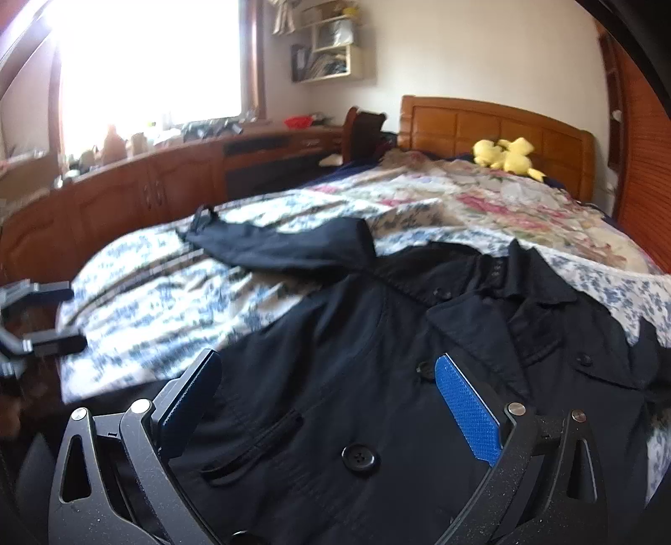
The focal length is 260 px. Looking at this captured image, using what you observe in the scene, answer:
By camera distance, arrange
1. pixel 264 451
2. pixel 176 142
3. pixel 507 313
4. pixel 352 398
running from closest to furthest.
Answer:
pixel 264 451
pixel 352 398
pixel 507 313
pixel 176 142

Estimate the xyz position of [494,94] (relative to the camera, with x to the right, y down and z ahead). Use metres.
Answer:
(1.131, -1.247, 1.148)

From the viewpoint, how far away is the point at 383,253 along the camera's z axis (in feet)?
1.446

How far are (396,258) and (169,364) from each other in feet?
1.049

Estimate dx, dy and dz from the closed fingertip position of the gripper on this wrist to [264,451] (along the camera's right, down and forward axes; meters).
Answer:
(-0.044, 0.081, 0.013)

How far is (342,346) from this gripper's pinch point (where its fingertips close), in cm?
11.5

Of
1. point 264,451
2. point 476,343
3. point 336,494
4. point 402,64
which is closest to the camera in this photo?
point 336,494

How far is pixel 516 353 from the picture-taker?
0.212m

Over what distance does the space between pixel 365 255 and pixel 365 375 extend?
0.581 ft

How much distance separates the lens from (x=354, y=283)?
0.310 metres

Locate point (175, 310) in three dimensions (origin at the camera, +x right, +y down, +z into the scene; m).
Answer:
(-0.204, 0.043, 0.301)

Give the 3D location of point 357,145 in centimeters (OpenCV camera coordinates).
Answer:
(15.6, -69.7, 123.1)

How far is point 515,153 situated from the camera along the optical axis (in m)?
1.103

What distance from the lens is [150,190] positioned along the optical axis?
839 millimetres

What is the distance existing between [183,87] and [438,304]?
72.23 inches

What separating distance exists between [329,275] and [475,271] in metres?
0.221

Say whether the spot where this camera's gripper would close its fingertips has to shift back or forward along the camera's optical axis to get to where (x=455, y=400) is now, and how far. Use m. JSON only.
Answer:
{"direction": "back", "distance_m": 0.043}

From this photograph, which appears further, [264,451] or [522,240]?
[522,240]

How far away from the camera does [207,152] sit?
1001mm

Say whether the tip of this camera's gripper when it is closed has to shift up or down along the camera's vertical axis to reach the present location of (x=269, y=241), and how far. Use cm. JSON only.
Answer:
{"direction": "up", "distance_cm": 9.9}

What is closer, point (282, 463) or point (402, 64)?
point (282, 463)

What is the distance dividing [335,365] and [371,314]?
79 millimetres

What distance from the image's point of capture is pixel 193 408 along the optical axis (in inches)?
3.07

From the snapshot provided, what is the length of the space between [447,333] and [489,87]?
6.212ft

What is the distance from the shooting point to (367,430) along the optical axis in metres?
0.163

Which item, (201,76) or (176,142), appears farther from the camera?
(201,76)

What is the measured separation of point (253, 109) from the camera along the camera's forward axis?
1.548 m
